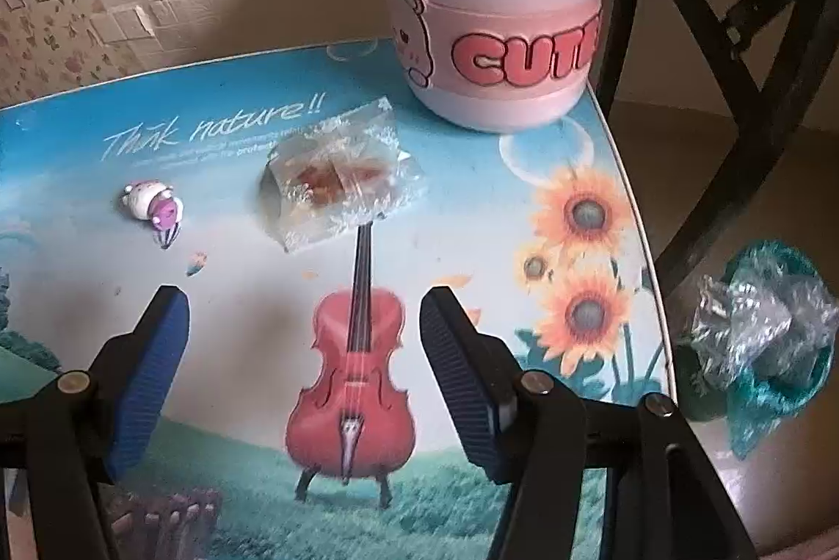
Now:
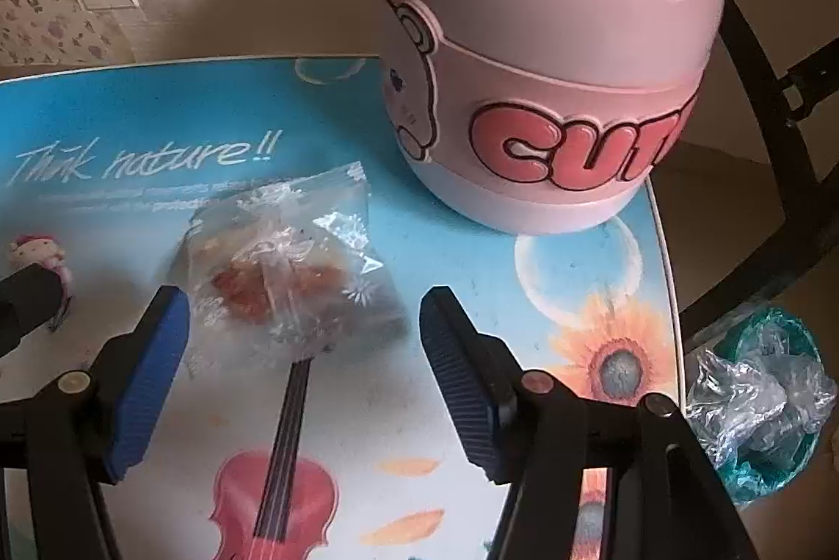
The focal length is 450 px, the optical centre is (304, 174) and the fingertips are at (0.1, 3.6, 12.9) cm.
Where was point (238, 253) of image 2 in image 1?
[314, 156]
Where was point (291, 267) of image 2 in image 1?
[352, 160]
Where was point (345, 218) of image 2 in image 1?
[382, 129]
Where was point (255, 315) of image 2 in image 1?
[332, 194]
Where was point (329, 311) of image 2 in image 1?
[380, 186]
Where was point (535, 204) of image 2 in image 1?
[502, 101]
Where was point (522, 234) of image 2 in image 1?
[503, 133]
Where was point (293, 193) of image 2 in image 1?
[343, 123]
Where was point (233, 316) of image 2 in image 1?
[316, 196]
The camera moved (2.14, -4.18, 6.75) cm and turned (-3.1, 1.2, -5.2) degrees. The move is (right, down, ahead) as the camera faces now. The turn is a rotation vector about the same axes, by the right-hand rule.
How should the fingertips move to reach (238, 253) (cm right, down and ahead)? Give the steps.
Match in image 1: (314, 156)
Lens distortion: small
Corrected for the turn = (314, 156) rotated by (3.1, -1.2, 5.2) degrees = (307, 132)
Shift in y = 132 - 253 = -121 px
Pixels from centre = 132 - 174 = -42 px
Depth = (focal length × move down - pixels from centre × move ahead) / shift = (450 × (-4.18) - (-42) × 6.75) / (-121) = (-1881 - (-283.5)) / (-121) = -1597.5 / (-121) = 13.2 cm
Right of the camera = (x - centre x) × depth / focal length = (238 - 304) × 13.2 / 450 = -1.9 cm
Down from the camera = (y - centre y) × depth / focal length = (253 - 174) × 13.2 / 450 = 2.3 cm
From the fingertips = (right, down, depth) - fingertips = (-1.9, 2.3, 13.2) - (0.1, 3.6, 12.9) = (-2.0, -1.3, 0.3) cm
If I closed now, would that point be between the fingertips? maybe
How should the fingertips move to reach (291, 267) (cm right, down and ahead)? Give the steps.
Match in image 1: (352, 160)
Lens distortion: small
Corrected for the turn = (352, 160) rotated by (3.1, -1.2, 5.2) degrees = (345, 140)
Shift in y = 140 - 267 = -127 px
Pixels from centre = 140 - 174 = -34 px
Depth = (focal length × move down - pixels from centre × move ahead) / shift = (450 × (-4.18) - (-34) × 6.75) / (-127) = (-1881 - (-229.5)) / (-127) = -1651.5 / (-127) = 13.0 cm
Right of the camera = (x - centre x) × depth / focal length = (291 - 304) × 13.0 / 450 = -0.4 cm
Down from the camera = (y - centre y) × depth / focal length = (267 - 174) × 13.0 / 450 = 2.7 cm
From the fingertips = (right, down, depth) - fingertips = (-0.4, 2.7, 13.0) - (0.1, 3.6, 12.9) = (-0.5, -0.9, 0.1) cm
If I closed now, would that point be between the fingertips? yes
